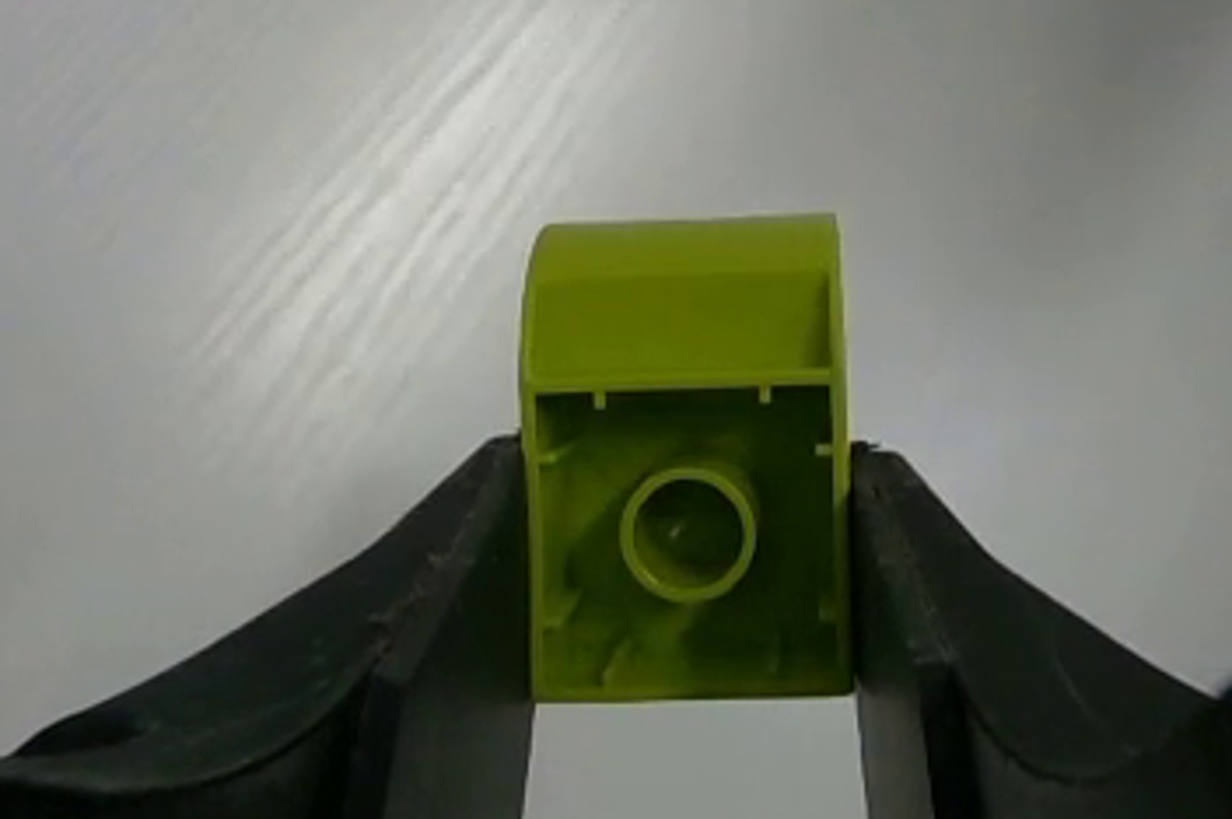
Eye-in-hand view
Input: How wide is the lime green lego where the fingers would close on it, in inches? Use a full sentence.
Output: The span of the lime green lego from edge to edge is 1.2 in.
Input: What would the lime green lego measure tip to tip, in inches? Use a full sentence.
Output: Judging from the image, the lime green lego is about 1.8 in long.
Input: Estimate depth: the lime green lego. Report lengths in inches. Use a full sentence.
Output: The lime green lego sits 5.2 in from the camera.
